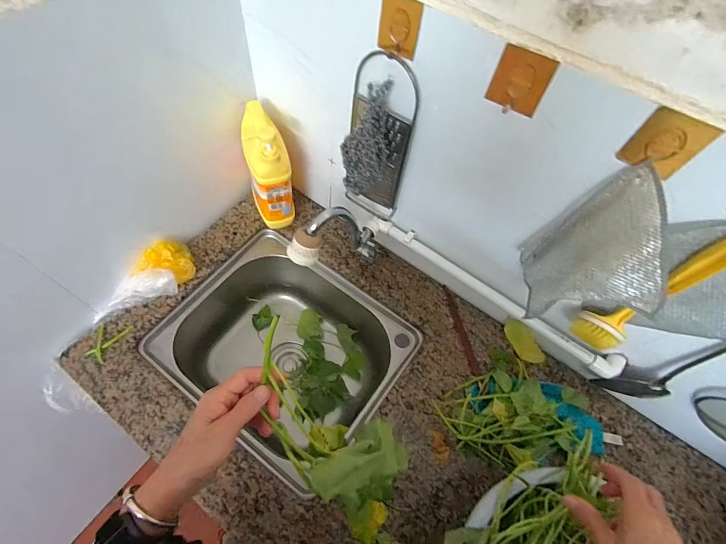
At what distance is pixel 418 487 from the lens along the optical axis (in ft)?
1.874

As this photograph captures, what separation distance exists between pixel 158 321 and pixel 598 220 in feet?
2.342

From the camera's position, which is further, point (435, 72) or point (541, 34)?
point (435, 72)

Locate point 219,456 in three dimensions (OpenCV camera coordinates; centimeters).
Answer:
(-13.2, 16.9, 31.4)

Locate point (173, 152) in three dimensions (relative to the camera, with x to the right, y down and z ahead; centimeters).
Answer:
(-36.1, -22.4, 67.4)

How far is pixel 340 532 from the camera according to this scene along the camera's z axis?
521mm

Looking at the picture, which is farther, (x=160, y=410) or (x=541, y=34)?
(x=160, y=410)

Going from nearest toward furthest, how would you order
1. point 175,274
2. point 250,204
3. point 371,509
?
point 371,509, point 175,274, point 250,204

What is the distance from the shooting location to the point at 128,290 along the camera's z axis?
65.3 cm

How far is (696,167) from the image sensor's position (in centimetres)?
39.2

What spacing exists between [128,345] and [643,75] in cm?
79.8

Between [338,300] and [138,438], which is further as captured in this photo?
[338,300]

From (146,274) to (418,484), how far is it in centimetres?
60.8

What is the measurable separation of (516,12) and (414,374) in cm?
53.0

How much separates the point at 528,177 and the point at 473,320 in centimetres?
28.2

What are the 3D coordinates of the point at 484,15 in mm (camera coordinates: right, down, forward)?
(128, -275, 418)

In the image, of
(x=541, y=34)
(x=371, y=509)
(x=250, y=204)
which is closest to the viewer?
(x=541, y=34)

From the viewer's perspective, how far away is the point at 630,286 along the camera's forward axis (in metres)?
0.425

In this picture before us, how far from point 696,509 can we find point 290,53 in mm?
981

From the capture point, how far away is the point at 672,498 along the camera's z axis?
617 millimetres

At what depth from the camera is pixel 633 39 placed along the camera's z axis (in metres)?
0.366

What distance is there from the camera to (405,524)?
539 mm

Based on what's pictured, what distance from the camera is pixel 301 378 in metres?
0.795
